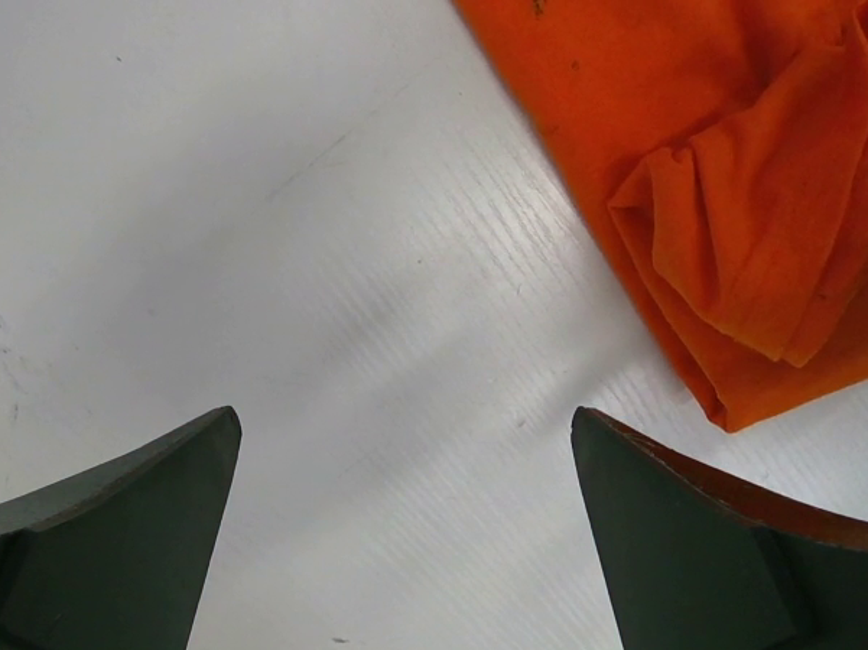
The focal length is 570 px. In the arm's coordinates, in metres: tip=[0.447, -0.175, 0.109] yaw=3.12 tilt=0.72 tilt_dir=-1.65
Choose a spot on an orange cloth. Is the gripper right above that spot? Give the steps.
Orange cloth: pixel (702, 123)
Going straight down, the gripper lands at: (394, 360)
Gap right in the image ≈ 0.117 m
Gap up in the image ≈ 0.094 m
Image right, in the arm's axes = (cos(yaw), sin(yaw)) = (cos(3.12), sin(3.12)) = (-1.000, 0.022)
Image up, in the arm's axes = (-sin(yaw), cos(yaw)) = (-0.022, -1.000)
Move = gap right × image right + gap up × image up = 0.117 × (-1.000, 0.022) + 0.094 × (-0.022, -1.000) = (-0.119, -0.091) m
Goal = tip + move = (0.447, -0.175) + (-0.119, -0.091) = (0.328, -0.266) m
Distance to move = √((-0.119)² + (-0.091)²) = 0.150 m
Lined up (within 0.02 m)? 0.150 ≥ 0.02, so no
